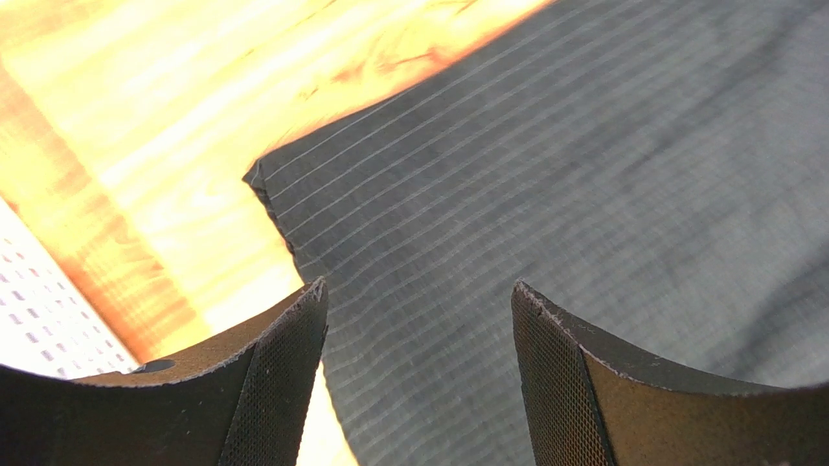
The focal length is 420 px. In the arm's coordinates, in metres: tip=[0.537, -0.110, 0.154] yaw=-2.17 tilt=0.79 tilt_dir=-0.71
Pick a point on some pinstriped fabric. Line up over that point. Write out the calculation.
Pinstriped fabric: pixel (614, 141)
Where the gripper would land: (398, 247)
Gap right in the image ~ 0.151 m
Gap up in the image ~ 0.074 m
Image right, in the arm's axes = (cos(yaw), sin(yaw)) = (cos(-2.17), sin(-2.17)) = (-0.564, -0.826)
Image up, in the arm's axes = (-sin(yaw), cos(yaw)) = (0.826, -0.564)
Move = gap right * image right + gap up * image up = 0.151 * (-0.564, -0.826) + 0.074 * (0.826, -0.564) = (-0.024, -0.166) m
New position = tip + move = (0.537, -0.110) + (-0.024, -0.166) = (0.513, -0.276) m
Distance to move = sqrt((-0.024)**2 + (-0.166)**2) = 0.168 m
Lined up to begin with (within 0.02 m)? 0.168 >= 0.02, so no
